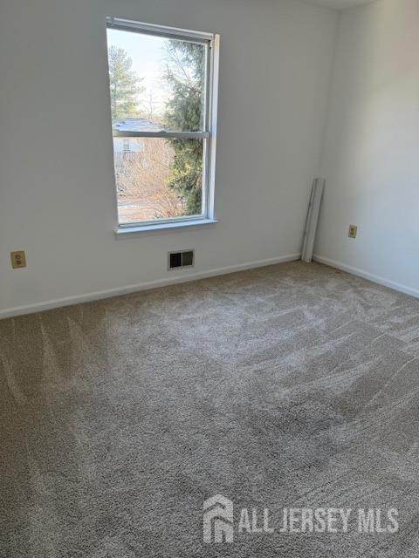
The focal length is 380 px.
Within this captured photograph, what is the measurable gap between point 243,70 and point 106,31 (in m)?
1.08

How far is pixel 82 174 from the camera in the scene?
8.58 ft

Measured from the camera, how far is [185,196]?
3.18 metres

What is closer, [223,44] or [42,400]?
[42,400]

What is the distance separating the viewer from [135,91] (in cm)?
270

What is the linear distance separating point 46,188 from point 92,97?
671mm

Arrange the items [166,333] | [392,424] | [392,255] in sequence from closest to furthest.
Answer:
[392,424], [166,333], [392,255]

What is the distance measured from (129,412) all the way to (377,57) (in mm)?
3281

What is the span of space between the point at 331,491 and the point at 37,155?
2429 mm

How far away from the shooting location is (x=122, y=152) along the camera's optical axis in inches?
109

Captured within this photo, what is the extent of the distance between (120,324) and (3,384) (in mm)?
799

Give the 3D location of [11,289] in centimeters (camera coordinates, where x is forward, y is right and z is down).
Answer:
(259, -134, 7)

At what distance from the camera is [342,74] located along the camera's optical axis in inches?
135

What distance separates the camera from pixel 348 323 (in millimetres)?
2701

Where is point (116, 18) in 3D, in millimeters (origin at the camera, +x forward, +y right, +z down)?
(2430, -591, -1655)

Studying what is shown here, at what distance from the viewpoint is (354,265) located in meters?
3.64

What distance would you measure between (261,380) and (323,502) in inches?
28.9

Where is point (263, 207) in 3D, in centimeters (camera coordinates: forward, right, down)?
(355, 50, -67)

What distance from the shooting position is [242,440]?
5.42 feet

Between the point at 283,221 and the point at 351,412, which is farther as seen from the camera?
the point at 283,221

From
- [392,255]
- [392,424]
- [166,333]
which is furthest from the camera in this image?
[392,255]

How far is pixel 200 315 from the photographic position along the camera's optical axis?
2.75 m

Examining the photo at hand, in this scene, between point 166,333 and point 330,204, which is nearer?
point 166,333
